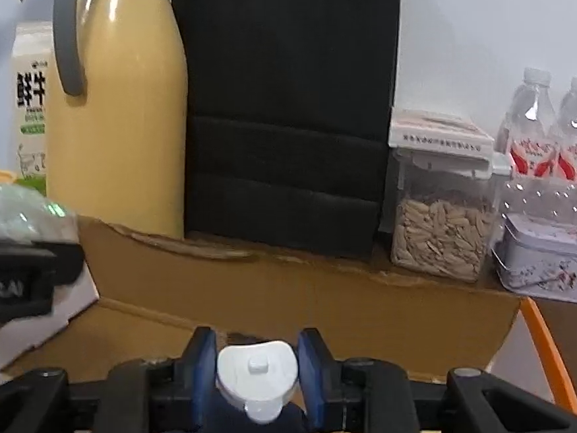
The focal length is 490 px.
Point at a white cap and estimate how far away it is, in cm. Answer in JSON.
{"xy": [254, 376], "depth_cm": 11.7}
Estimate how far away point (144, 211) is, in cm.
43.9
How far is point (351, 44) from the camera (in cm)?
45.0
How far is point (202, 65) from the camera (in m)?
0.519
